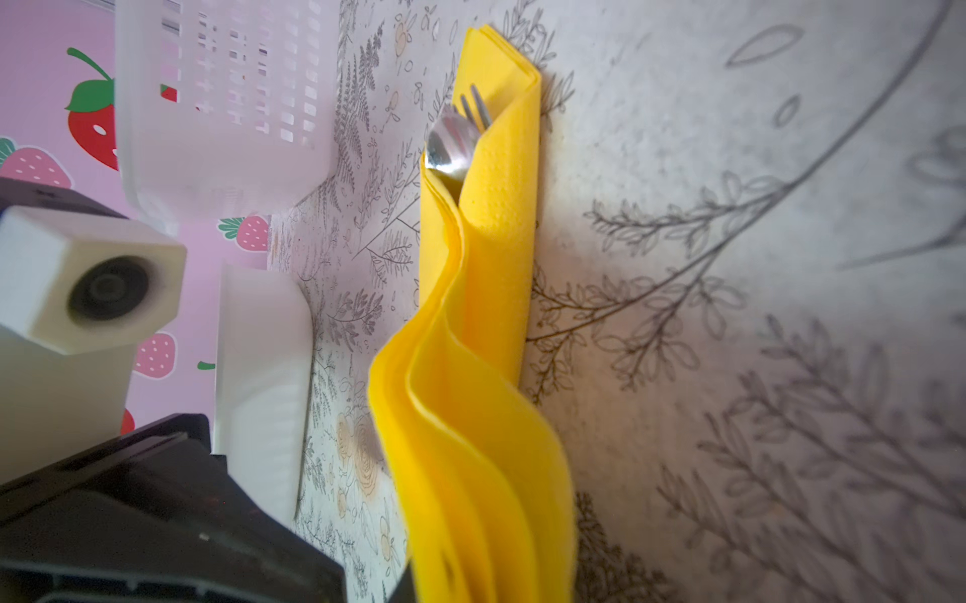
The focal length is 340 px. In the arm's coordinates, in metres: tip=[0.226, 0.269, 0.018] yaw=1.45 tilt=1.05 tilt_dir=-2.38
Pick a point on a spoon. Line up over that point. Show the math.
Spoon: at (451, 144)
Spot straight below the gripper: (497, 479)
Gap right in the picture ≈ 0.003 m
Gap up in the picture ≈ 0.090 m
Picture right, in the arm's axes = (cos(yaw), sin(yaw)) = (cos(1.45), sin(1.45)) = (0.121, 0.993)
Picture up, in the arm's axes = (-sin(yaw), cos(yaw)) = (-0.993, 0.121)
Move = gap right × picture right + gap up × picture up = 0.003 × (0.121, 0.993) + 0.090 × (-0.993, 0.121) = (-0.089, 0.014) m
Target = tip + move = (0.226, 0.269) + (-0.089, 0.014) = (0.137, 0.283) m
Distance to move = √((-0.089)² + 0.014²) = 0.090 m
Lined up to begin with (within 0.02 m)? 0.090 ≥ 0.02, so no
